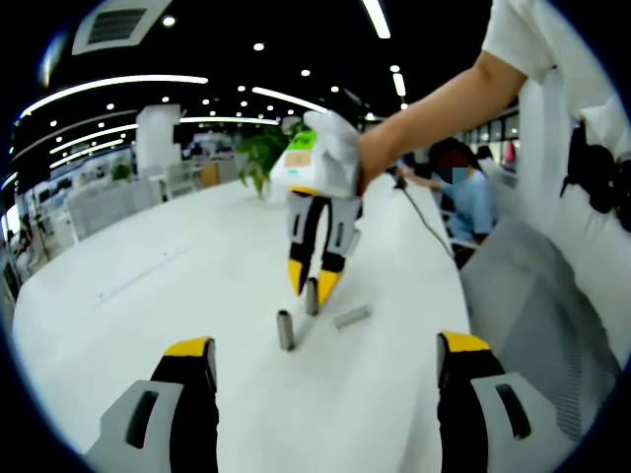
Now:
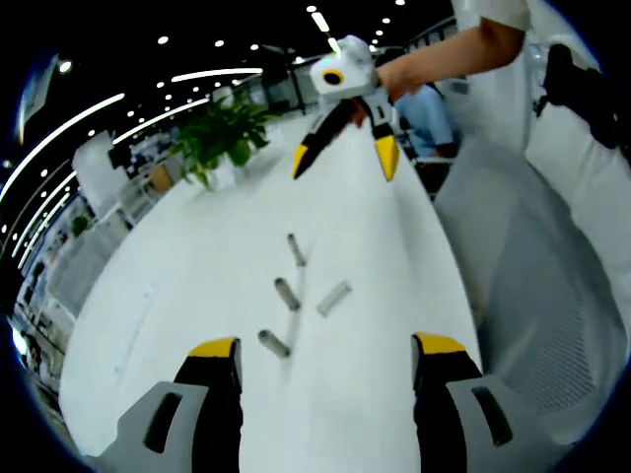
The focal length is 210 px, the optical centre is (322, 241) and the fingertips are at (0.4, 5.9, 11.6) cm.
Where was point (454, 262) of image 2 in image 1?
[465, 311]
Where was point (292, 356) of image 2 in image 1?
[297, 351]
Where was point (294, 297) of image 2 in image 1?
[317, 302]
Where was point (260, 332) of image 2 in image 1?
[280, 311]
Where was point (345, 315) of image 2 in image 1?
[360, 334]
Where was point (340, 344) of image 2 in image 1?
[348, 356]
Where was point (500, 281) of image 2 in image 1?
[509, 343]
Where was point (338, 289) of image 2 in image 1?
[358, 311]
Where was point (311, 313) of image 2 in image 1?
[326, 323]
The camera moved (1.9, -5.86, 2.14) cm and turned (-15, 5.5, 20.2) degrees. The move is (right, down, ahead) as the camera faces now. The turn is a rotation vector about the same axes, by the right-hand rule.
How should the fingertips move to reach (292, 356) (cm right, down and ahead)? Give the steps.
Same point in image 1: (297, 351)
Lens distortion: noticeable, but triangulation still works here
Corrected for the turn = (297, 351) rotated by (15, -5.5, -20.2) degrees = (307, 295)
Parallax in y = 295 - 356 = -61 px
Pixels from centre = 295 - 241 = 54 px
Depth = (focal length · move down - pixels from centre · move ahead) / parallax = (210 · (-5.86) - 54 · 2.14) / (-61) = (-1230.6 - 115.56) / (-61) = -1346.16 / (-61) = 22.1 cm
Right of the camera ≈ -3.6 cm
Down from the camera ≈ 13.6 cm
From the fingertips = (right, down, depth) - fingertips = (-3.6, 13.6, 22.1) - (0.4, 5.9, 11.6) = (-4.0, 7.7, 10.5) cm
Would closing now pinch that exact spot? no
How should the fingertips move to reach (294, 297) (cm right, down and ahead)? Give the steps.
Same point in image 1: (317, 302)
Lens distortion: small
Corrected for the turn = (317, 302) rotated by (15, -5.5, -20.2) degrees = (309, 248)
Parallax in y = 248 - 297 = -49 px
Pixels from centre = 248 - 241 = 7 px
Depth = (focal length · move down - pixels from centre · move ahead) / parallax = (210 · (-5.86) - 7 · 2.14) / (-49) = (-1230.6 - 14.98) / (-49) = -1245.58 / (-49) = 25.4 cm
Right of the camera ≈ -3.5 cm
Down from the camera ≈ 6.9 cm
From the fingertips = (right, down, depth) - fingertips = (-3.5, 6.9, 25.4) - (0.4, 5.9, 11.6) = (-3.9, 1.0, 13.8) cm
Would closing now pinch that exact spot? no
